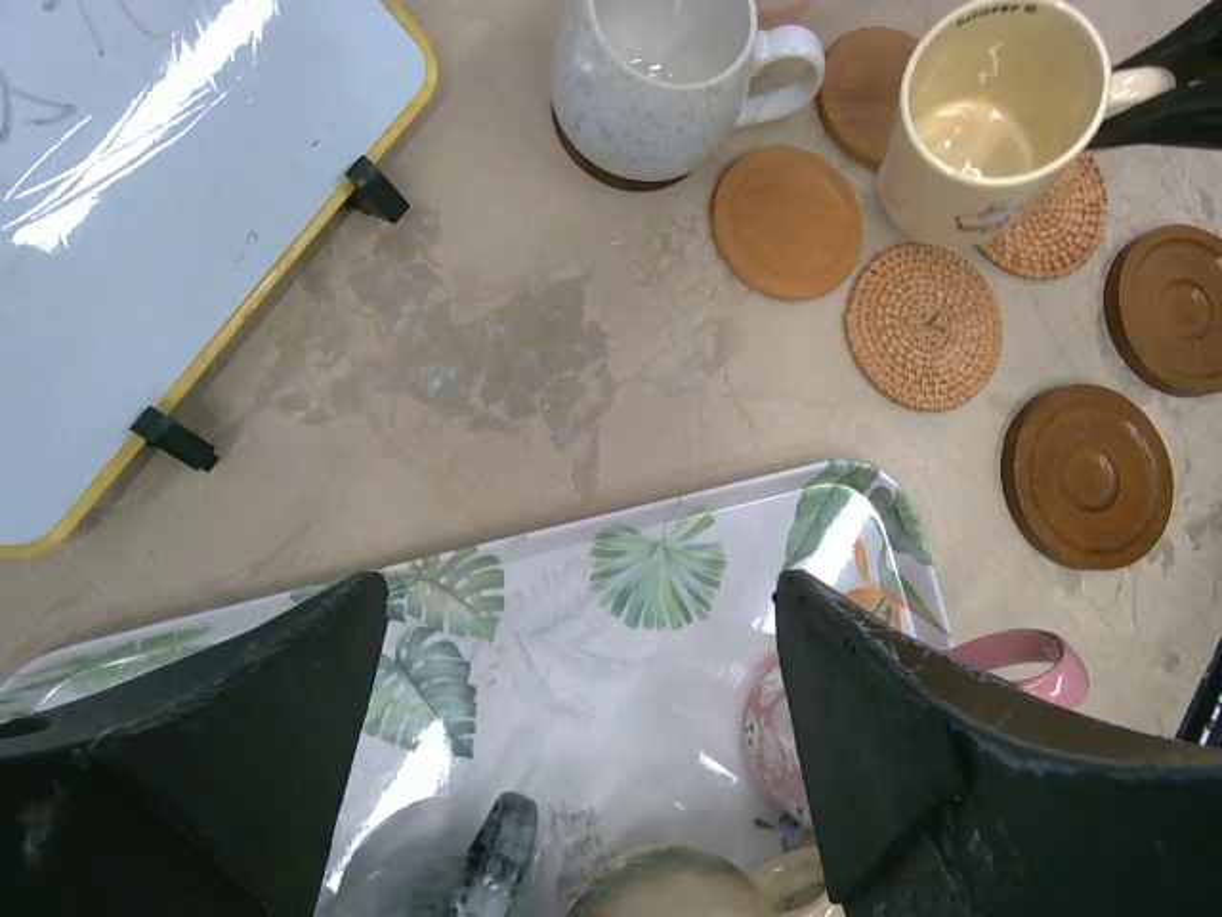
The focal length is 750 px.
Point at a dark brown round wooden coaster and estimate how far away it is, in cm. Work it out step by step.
Position in the image: (1089, 486)
Edge pixels: (1087, 384), (1087, 568)
Size in pixels = 568 - 384 = 184 px
Real size ≈ 10.8 cm
Distance = focal length * real size / size in pixels = 750 * 10.8 / 184 = 44.0 cm
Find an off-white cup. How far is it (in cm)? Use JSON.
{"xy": [652, 85], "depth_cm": 31.6}
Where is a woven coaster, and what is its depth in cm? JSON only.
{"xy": [923, 316], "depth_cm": 42.7}
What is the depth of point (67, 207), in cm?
28.9
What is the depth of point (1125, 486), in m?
0.435
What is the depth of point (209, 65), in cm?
30.8
